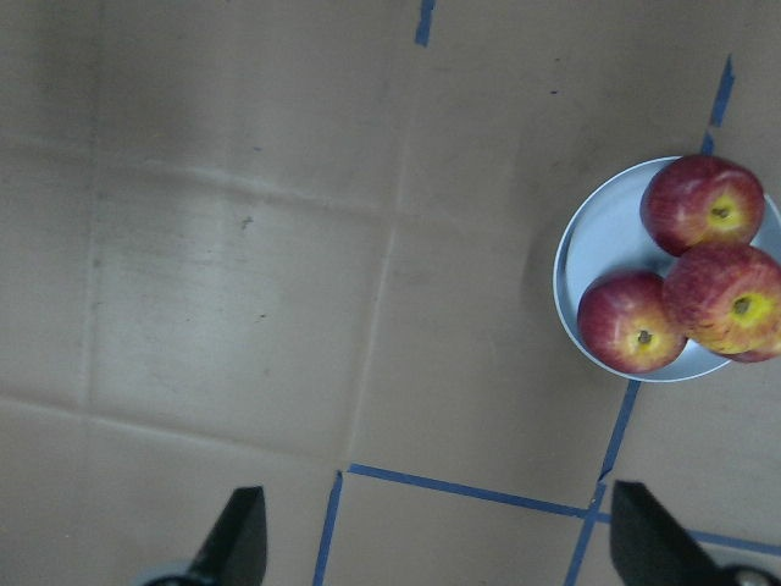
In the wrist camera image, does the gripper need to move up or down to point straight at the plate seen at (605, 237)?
up

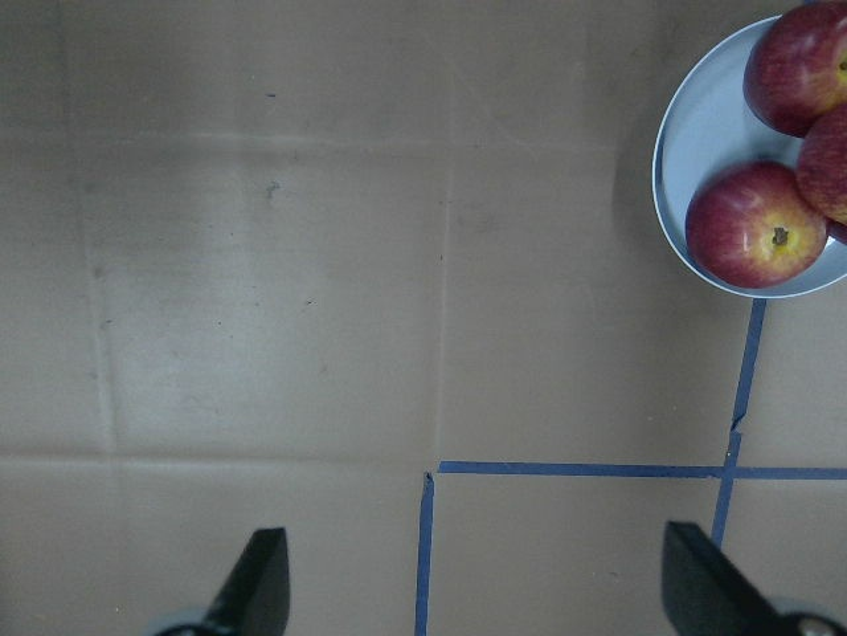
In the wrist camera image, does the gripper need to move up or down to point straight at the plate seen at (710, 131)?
up

